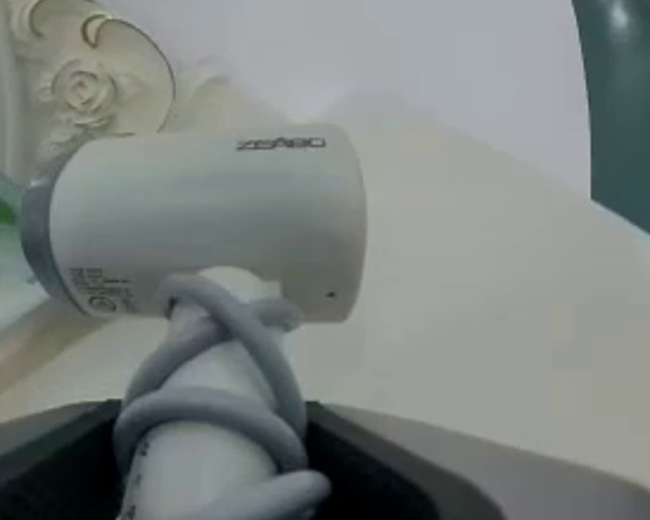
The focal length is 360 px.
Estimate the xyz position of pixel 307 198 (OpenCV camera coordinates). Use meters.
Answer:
(-0.005, -0.018, 0.105)

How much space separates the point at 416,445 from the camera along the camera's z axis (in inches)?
3.29

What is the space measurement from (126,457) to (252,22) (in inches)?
13.75

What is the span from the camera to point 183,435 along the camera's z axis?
0.252 ft

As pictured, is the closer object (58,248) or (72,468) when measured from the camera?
(72,468)

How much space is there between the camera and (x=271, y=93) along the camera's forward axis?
33.6 cm

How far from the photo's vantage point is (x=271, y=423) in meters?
0.085

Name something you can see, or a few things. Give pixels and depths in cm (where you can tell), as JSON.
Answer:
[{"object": "white hair dryer", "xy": [212, 226], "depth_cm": 10.0}, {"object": "cream dressing table", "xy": [570, 307]}]

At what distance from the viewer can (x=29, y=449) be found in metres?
0.057

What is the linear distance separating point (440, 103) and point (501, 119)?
10.6 centimetres

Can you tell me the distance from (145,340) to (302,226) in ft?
0.773

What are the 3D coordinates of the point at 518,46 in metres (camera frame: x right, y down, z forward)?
(0.281, -0.278, 0.443)

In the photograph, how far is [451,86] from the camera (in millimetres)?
426

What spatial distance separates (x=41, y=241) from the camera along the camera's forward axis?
90 mm

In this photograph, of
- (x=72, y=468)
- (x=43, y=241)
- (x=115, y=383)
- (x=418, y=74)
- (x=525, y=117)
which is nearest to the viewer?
(x=72, y=468)

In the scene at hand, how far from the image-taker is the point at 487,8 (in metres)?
0.397

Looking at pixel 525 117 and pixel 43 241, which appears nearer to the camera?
pixel 43 241

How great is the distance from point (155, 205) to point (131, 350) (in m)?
0.233
